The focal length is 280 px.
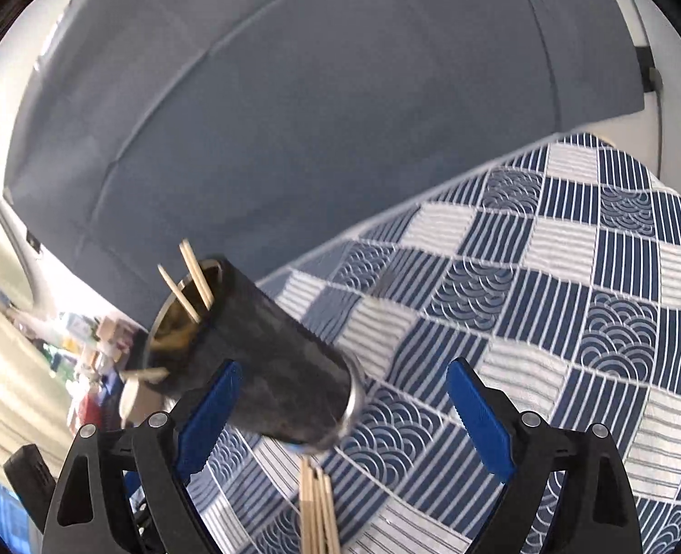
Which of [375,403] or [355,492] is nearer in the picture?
[355,492]

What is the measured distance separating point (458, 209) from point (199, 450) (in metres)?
0.34

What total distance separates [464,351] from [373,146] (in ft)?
0.81

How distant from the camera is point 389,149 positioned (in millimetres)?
312

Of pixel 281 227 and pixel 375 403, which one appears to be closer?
pixel 375 403

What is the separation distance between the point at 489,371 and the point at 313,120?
30.7 cm

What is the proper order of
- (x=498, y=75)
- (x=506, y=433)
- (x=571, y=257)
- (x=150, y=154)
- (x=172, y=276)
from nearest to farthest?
(x=506, y=433)
(x=571, y=257)
(x=498, y=75)
(x=150, y=154)
(x=172, y=276)

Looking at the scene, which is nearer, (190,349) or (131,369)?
(190,349)

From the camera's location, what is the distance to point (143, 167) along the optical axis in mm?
296

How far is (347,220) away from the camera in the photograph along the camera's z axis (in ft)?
1.27

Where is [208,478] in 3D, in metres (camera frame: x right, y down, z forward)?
(-0.168, 0.253, 0.258)

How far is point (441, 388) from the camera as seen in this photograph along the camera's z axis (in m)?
0.20

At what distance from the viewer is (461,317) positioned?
22.9 centimetres

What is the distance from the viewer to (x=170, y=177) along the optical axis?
12.38 inches

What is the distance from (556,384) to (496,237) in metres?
0.16

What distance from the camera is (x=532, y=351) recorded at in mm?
173

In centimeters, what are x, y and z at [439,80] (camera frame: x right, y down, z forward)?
(11.1, -22.4, 24.6)

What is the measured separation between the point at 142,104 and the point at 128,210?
17.6 cm

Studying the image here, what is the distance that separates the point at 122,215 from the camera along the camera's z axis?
1.129ft

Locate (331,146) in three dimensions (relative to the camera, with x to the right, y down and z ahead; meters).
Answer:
(-0.011, -0.156, 0.308)

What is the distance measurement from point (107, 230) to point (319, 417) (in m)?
0.47

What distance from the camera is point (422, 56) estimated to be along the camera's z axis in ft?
0.74

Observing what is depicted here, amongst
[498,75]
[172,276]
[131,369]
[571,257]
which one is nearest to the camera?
[571,257]
